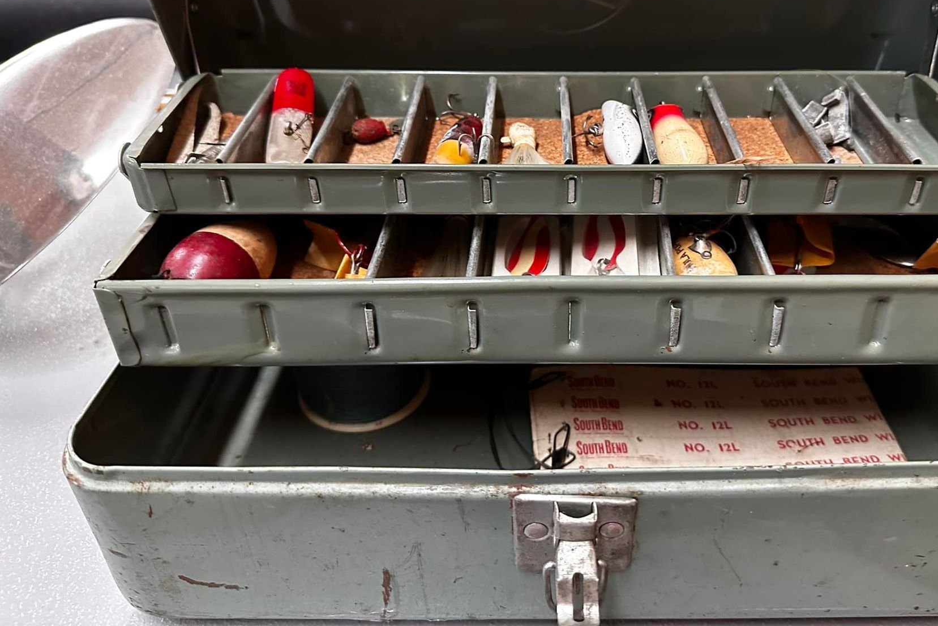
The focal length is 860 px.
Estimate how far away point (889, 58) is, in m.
0.36
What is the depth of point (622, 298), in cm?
26.2
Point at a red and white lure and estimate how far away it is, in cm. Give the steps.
Location: (290, 118)
Endpoints: (285, 163), (297, 68)
Span in pixels = √((297 - 285)² + (163 - 68)²) = 96 px
Actual span ≈ 3.6 cm
Depth = focal length · actual span / span in pixels = 860 · 3.6 / 96 = 32.2 cm
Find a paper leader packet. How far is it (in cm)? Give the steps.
Location: (709, 417)
Endpoints: (530, 411), (888, 427)
Span in pixels = √((888 - 530)² + (427 - 411)²) = 358 px
Actual span ≈ 14.6 cm
Depth = focal length · actual span / span in pixels = 860 · 14.6 / 358 = 35.1 cm
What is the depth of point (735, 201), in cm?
28.4
